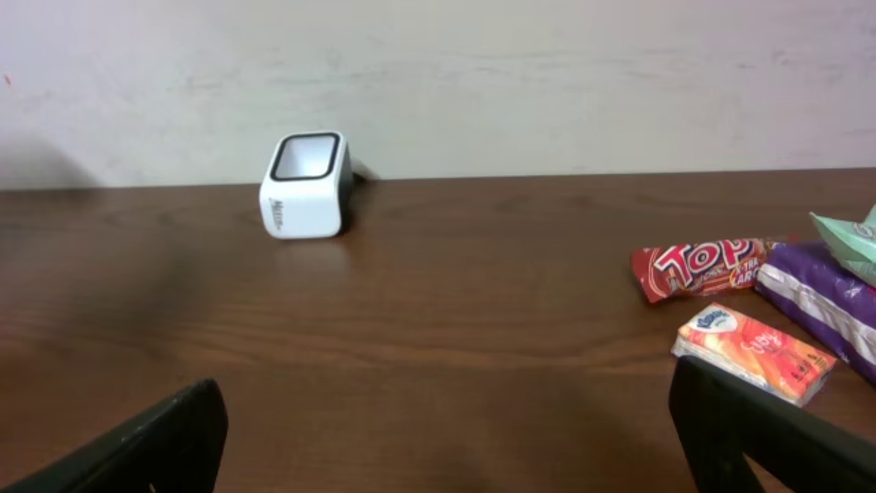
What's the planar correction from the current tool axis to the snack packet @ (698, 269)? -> 20.8 cm to the right, 9.1 cm down
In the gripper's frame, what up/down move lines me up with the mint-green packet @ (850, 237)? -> 4.0 cm down
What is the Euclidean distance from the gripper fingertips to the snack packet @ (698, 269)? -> about 33.0 cm
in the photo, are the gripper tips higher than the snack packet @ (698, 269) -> no
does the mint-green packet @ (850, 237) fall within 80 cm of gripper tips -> yes
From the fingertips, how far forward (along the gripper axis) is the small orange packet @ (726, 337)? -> about 16.4 cm
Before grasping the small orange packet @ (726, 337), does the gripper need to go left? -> no
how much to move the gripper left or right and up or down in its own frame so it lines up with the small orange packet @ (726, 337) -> 18.8 cm to the right, 10.2 cm down
